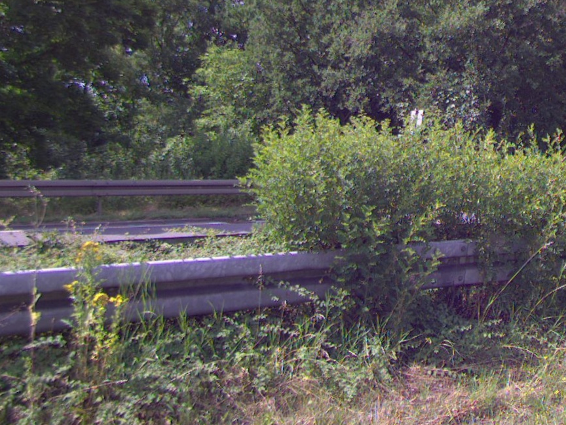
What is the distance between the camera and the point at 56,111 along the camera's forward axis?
17340 mm

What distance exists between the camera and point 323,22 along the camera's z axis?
85.3 ft

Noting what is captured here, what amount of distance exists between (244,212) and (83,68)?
14487 millimetres

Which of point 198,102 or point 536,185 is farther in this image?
point 198,102

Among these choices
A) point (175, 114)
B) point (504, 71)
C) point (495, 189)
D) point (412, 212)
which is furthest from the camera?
point (175, 114)

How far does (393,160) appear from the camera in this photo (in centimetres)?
414

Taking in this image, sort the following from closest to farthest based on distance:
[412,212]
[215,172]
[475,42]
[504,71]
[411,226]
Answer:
[411,226]
[412,212]
[215,172]
[504,71]
[475,42]

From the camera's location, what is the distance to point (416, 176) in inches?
161

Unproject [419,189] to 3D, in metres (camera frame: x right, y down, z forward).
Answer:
(0.89, -0.14, 4.12)

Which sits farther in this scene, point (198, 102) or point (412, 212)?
point (198, 102)

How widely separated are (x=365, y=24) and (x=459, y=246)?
20.0 metres

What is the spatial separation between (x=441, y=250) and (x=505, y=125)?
61.6ft

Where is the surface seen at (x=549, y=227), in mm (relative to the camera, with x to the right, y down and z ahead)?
(1888, 114, 4355)

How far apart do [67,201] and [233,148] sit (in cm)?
447

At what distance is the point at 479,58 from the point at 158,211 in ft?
40.2

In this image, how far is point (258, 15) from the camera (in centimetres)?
2608

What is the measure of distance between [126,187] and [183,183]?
1139mm

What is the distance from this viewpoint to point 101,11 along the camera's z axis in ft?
50.4

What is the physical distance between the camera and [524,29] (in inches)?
872

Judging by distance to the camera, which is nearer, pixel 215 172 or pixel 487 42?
pixel 215 172

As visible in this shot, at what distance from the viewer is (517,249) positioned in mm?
4360

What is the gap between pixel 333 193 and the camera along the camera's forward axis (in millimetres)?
3753

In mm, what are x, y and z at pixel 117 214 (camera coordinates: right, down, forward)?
(-3236, -2, 13894)
